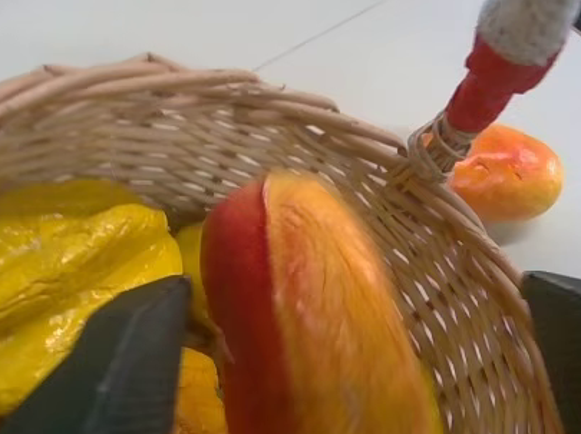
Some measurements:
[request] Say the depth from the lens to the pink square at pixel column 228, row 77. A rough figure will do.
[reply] The camera can't see the pink square from here.
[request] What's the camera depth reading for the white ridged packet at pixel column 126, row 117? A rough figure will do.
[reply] This photo doesn't show any white ridged packet.
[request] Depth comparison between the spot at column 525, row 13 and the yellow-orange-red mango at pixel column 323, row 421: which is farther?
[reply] The spot at column 525, row 13
